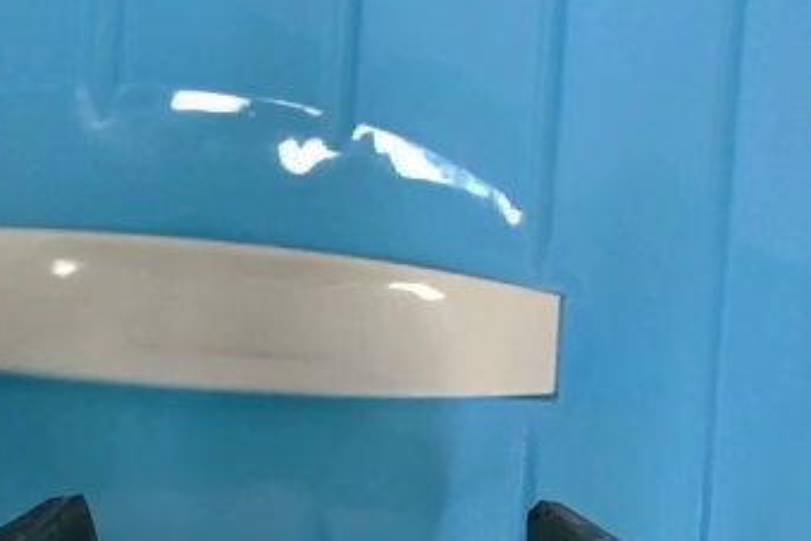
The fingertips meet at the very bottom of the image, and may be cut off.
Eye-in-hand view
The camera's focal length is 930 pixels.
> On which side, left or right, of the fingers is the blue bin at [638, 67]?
right
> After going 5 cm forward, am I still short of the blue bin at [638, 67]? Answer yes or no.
yes
